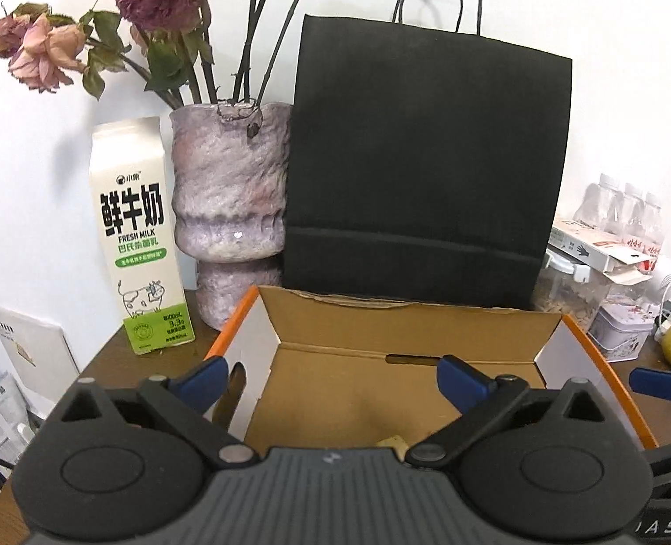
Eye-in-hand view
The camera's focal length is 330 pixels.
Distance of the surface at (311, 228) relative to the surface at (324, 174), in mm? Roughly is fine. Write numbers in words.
fifty millimetres
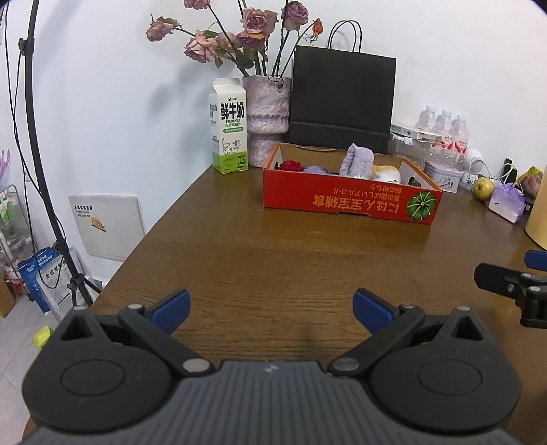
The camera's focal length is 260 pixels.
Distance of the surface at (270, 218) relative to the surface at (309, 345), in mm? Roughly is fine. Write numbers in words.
two hundred forty-four millimetres
